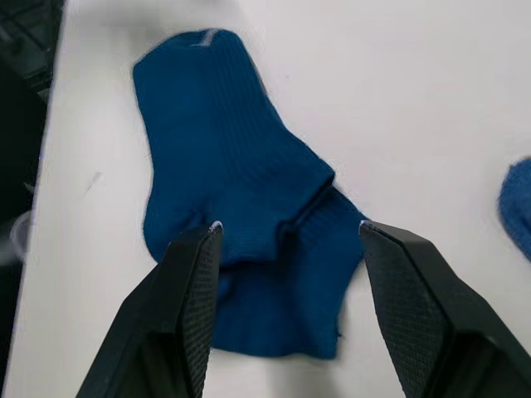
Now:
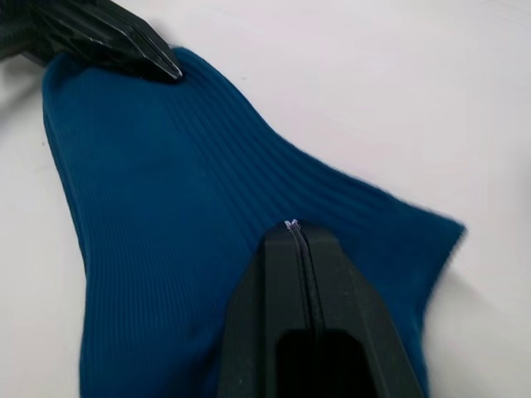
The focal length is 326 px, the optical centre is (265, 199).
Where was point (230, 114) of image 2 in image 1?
[268, 115]
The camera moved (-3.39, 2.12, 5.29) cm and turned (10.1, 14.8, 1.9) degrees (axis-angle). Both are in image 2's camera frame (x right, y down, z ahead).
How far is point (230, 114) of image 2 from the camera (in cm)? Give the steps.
In image 1: (268, 115)
Lens distortion: small
Without the rotation = (268, 115) rotated by (-10.1, -14.8, -1.9) degrees = (181, 174)
Shift in y = 174 - 114 = 60 px
Pixels from centre = 174 - 199 = -25 px
Depth = (focal length * move down - pixels from centre * move ahead) / shift = (326 * 2.12 - (-25) * 5.29) / 60 = (691.12 - (-132.25)) / 60 = 823.37 / 60 = 13.7 cm
